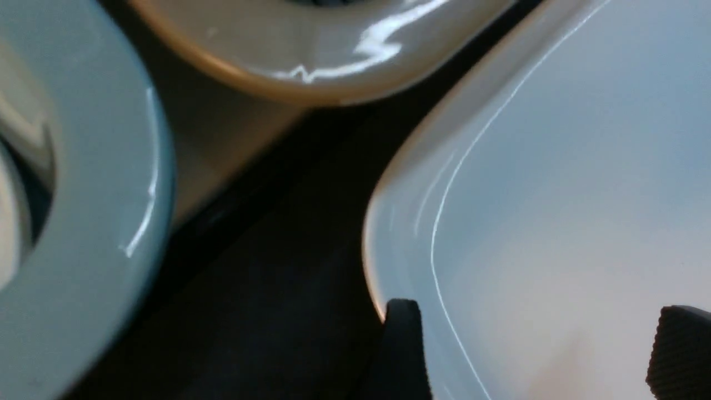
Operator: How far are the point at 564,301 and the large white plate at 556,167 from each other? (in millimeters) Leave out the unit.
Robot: 43
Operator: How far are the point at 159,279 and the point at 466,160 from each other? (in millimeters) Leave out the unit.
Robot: 96
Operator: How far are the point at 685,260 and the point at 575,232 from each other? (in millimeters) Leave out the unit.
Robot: 42
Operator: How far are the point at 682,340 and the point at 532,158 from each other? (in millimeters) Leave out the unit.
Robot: 74
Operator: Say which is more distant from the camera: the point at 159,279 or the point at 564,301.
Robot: point at 564,301
